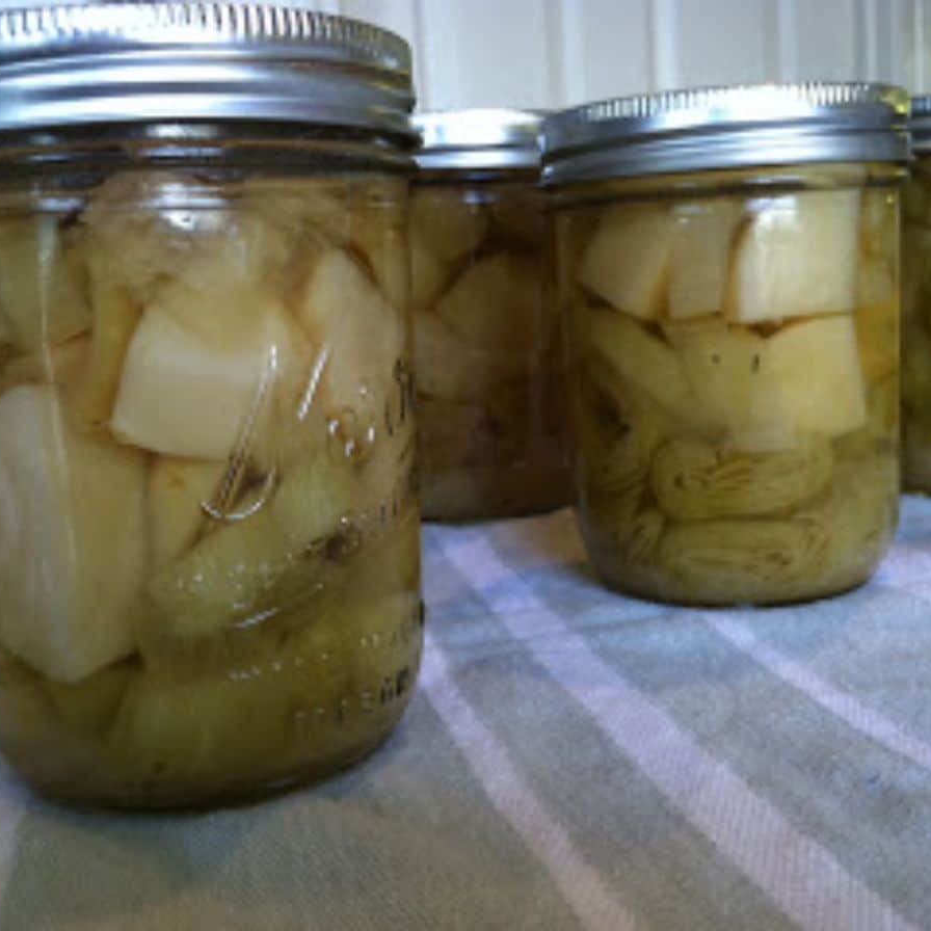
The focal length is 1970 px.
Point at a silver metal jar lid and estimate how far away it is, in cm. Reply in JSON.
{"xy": [726, 130], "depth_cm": 45.4}
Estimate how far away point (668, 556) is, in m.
0.48
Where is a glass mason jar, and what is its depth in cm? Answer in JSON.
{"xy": [730, 336], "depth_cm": 46.3}
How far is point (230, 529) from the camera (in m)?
0.37
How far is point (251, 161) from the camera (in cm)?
36.6
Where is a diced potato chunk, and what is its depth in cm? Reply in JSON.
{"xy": [47, 532], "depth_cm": 37.3}
